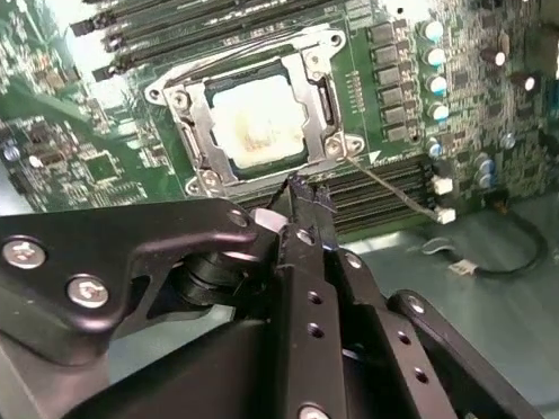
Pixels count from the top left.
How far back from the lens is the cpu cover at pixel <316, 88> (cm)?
The cpu cover at pixel <316, 88> sits about 22.5 cm away.
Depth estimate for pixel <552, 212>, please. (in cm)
It's roughly 24.7 cm from the lens.
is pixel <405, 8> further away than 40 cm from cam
No.
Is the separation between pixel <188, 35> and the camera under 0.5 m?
Yes.
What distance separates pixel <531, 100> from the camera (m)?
It's about 0.239 m away.
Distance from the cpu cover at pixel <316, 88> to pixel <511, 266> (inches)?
5.3 in
